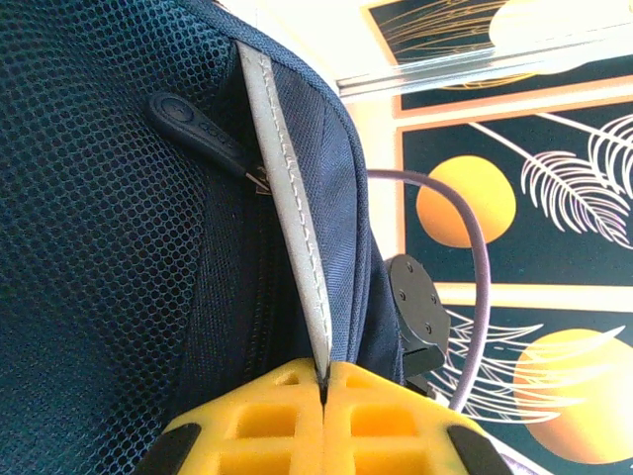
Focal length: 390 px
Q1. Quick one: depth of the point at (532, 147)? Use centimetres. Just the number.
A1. 70.6

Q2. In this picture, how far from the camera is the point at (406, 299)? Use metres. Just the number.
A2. 0.227

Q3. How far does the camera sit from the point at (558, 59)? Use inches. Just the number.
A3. 26.7

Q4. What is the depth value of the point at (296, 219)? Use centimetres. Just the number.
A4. 8.8

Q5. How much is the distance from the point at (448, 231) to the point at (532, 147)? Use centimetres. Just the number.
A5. 21.0

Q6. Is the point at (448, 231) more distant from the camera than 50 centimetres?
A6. yes

